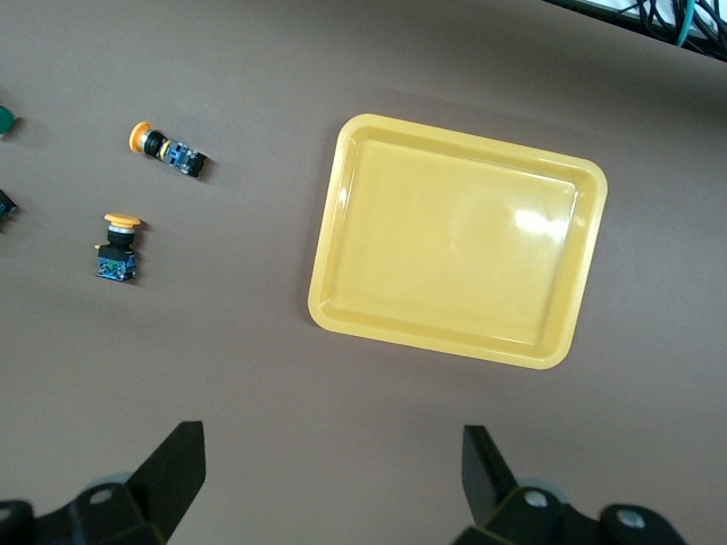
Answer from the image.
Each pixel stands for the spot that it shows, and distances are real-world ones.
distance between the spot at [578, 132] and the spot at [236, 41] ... 0.438 meters.
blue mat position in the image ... No blue mat visible.
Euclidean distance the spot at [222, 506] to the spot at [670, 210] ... 0.708 meters.
